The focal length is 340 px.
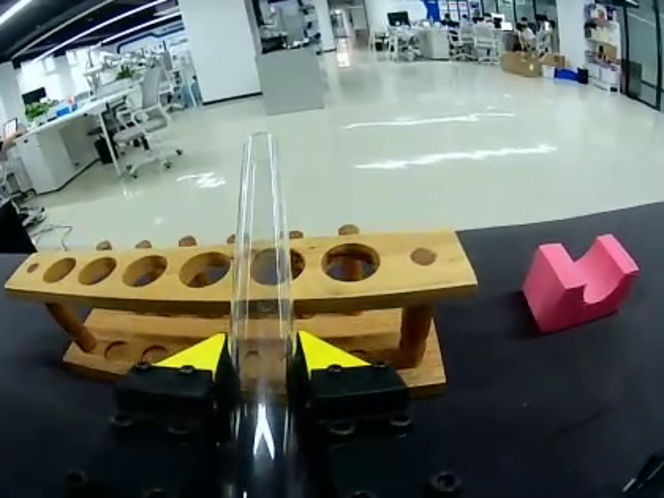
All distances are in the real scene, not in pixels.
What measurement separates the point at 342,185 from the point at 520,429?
200.5 cm

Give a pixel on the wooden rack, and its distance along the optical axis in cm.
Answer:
(135, 294), 11.9 cm

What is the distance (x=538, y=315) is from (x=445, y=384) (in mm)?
83

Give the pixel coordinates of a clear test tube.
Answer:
(260,242)

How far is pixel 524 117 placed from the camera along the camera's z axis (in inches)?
113.50

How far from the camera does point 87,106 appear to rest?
2.419 m

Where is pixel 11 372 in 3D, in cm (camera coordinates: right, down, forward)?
(-24.2, 11.0, 15.9)

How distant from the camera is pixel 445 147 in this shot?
7.973 ft

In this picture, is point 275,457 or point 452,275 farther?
point 452,275

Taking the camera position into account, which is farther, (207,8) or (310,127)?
(207,8)

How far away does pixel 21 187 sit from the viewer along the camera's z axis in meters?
2.405

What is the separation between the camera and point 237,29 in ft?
12.246

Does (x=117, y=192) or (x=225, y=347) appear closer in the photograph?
(x=225, y=347)

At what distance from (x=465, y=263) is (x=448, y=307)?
0.324ft

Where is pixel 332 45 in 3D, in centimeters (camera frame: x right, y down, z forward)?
(13.8, -347.5, 499.8)

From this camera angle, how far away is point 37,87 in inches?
152.20

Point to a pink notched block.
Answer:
[577,282]

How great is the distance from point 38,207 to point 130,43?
3.808 metres

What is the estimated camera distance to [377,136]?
2691 millimetres

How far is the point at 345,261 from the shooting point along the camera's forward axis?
139 millimetres
